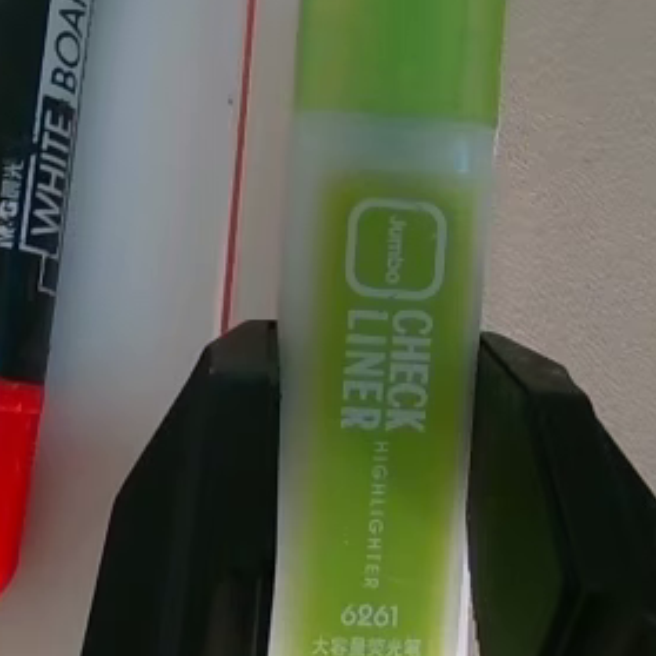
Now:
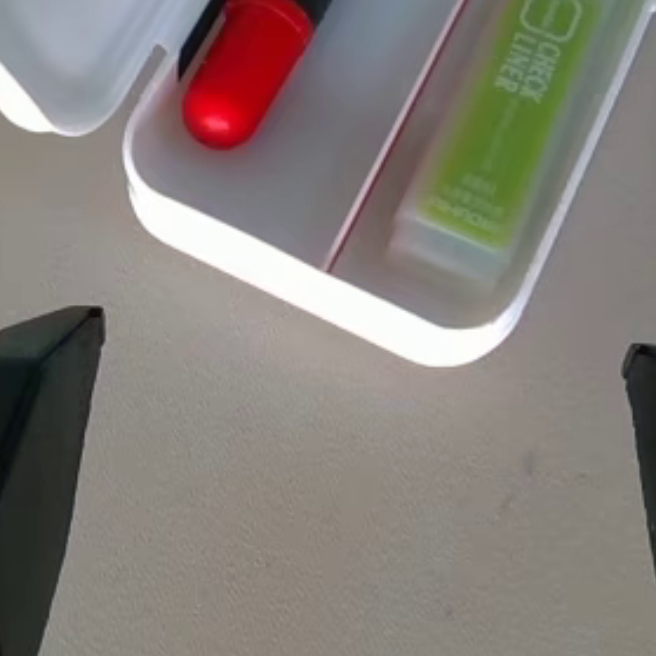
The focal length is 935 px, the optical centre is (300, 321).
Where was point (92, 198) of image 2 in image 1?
out of view
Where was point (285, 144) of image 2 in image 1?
[70, 554]
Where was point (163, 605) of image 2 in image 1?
out of view
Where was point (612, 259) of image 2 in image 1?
hidden
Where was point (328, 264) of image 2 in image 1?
out of view
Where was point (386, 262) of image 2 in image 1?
out of view
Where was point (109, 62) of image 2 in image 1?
out of view
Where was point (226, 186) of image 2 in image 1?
out of view
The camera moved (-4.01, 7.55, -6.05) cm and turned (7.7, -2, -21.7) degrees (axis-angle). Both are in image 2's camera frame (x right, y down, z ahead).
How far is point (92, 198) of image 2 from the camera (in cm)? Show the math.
Match in image 1: out of view, so can't triangulate
Estimated depth ≈ 19.5 cm
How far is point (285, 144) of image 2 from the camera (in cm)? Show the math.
Match in image 1: (70, 554)
Lens distortion: small
Without the rotation = (70, 554) rotated by (-7.7, 2, 21.7) degrees = (1, 586)
Disparity in y = 586 − 144 = 442 px
Pixels from centre = 586 − 321 = 265 px
Depth = (focal length × move down − pixels from centre × move ahead) ÷ disparity = (935 × 7.55 − 265 × (-6.05)) ÷ 442 = (7059.25 − (-1603.25)) ÷ 442 = 8662.5 ÷ 442 = 19.6 cm
